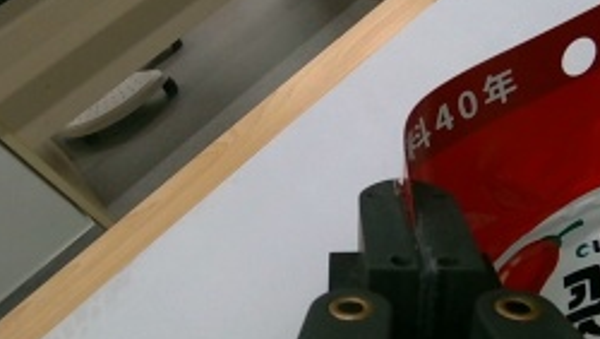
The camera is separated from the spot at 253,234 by thirty-seven centimetres.
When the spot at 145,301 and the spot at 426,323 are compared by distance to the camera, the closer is the spot at 426,323.
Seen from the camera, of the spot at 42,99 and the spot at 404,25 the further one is the spot at 42,99.
